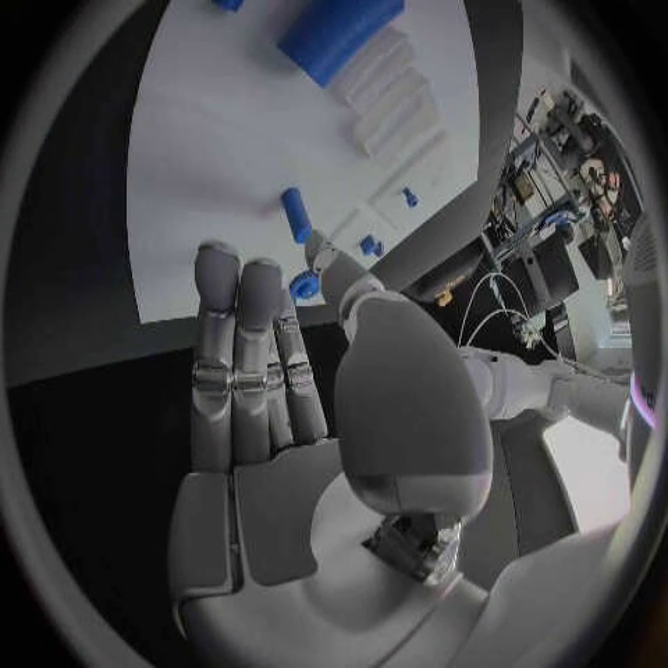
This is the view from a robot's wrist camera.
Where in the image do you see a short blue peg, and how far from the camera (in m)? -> [295, 215], 0.139 meters
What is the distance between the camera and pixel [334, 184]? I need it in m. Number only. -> 0.164
